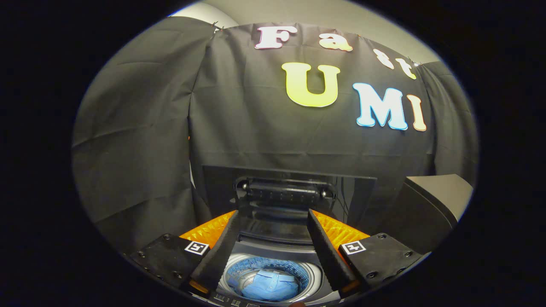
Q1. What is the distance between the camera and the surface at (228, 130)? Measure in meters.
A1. 0.606 m

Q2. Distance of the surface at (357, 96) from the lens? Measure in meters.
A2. 0.594 m

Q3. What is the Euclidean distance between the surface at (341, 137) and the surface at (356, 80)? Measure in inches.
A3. 16.0 in

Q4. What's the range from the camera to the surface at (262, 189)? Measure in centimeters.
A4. 23.8 cm

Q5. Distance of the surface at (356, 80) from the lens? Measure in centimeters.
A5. 57.3 cm

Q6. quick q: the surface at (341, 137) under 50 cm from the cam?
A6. No

